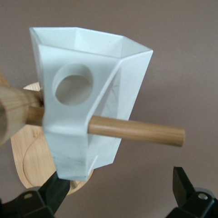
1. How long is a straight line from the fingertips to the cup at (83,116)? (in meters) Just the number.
0.102
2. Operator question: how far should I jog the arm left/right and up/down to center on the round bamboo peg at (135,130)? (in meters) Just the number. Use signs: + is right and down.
0.012, -0.058
